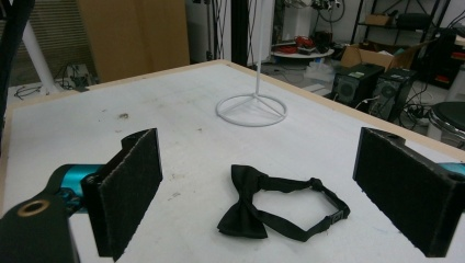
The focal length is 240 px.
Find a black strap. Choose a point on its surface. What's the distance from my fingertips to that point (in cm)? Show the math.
Where the fingertips would meet: pixel (251, 144), depth ≈ 11.2 cm
Black strap: pixel (242, 221), depth ≈ 23.1 cm
Forward = object depth - fingertip depth = 23.1 - 11.2 = 11.9 cm
Right of the fingertips ≈ 0.1 cm
Down from the fingertips ≈ 8.2 cm
Distance = √(forward² + right² + down²) = √(11.9² + 0.1² + 8.2²) = 14.5 cm
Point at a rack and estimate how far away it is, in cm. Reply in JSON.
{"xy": [437, 21], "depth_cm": 232.5}
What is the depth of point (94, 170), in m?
0.070
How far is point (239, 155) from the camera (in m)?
0.344
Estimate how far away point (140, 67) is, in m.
2.012
